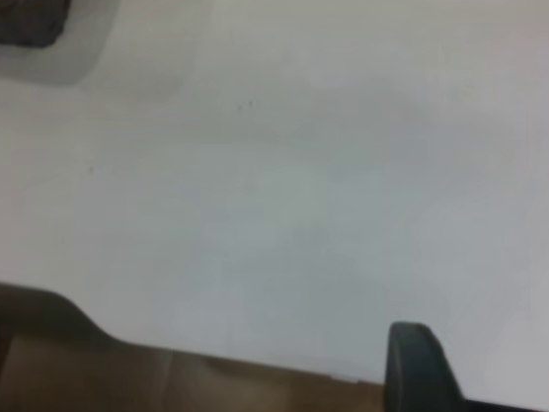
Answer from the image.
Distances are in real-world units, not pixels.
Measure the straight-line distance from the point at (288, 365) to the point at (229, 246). Estimated: 0.088 m.
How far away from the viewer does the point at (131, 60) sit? About 0.440 m from the camera.
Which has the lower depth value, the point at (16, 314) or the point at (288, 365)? Should be the point at (288, 365).
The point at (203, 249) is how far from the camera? 0.406 m or so.
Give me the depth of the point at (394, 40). Approximately 0.453 m.
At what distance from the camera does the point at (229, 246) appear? 0.408 m from the camera.
